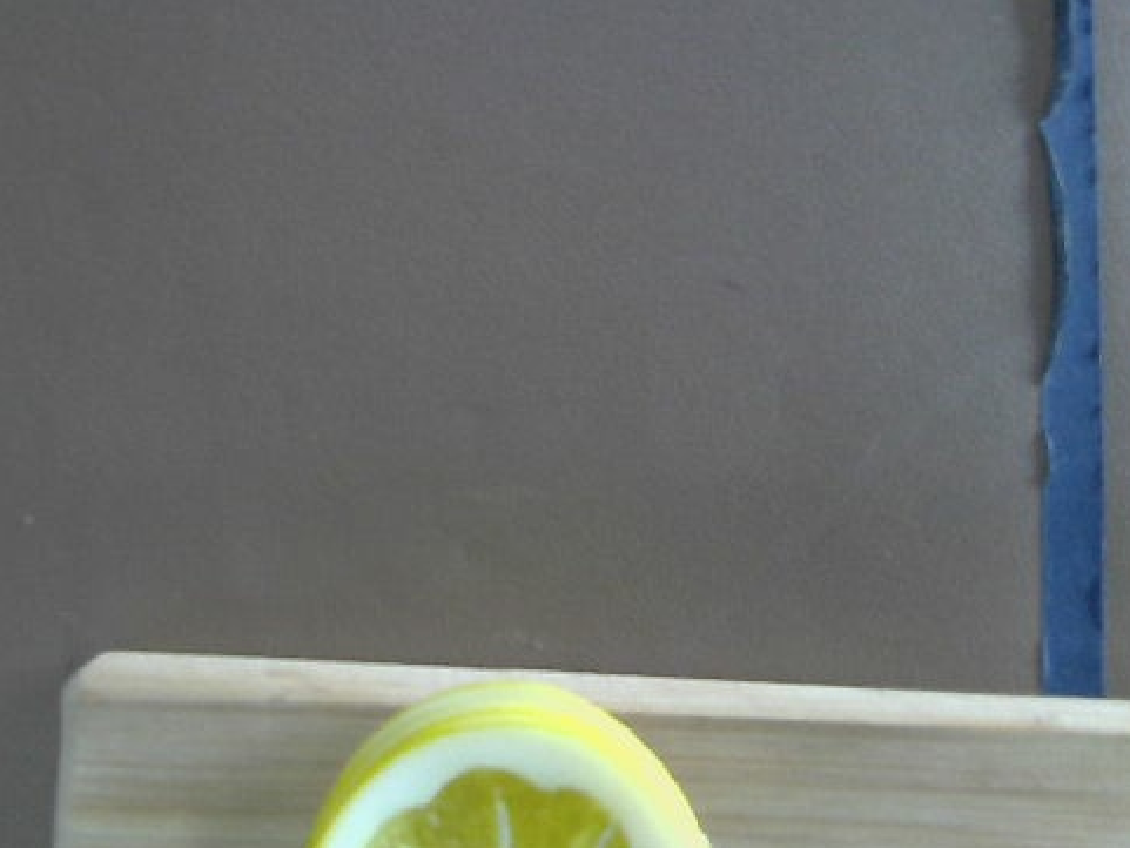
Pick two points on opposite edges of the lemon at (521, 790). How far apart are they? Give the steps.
True size: about 4.3 cm
Edges: (332, 790), (680, 790)
Size in the image = 680 - 332 = 348 px
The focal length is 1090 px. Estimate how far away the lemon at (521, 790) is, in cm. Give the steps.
Depth = focal length * true size / size in the image = 1090 * 4.3 / 348 = 13.5 cm
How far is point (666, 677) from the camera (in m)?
0.18
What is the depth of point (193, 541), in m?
0.18
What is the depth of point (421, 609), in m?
0.18
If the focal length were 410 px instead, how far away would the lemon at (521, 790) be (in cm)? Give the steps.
Depth = focal length * true size / size in the image = 410 * 4.3 / 348 = 5.1 cm
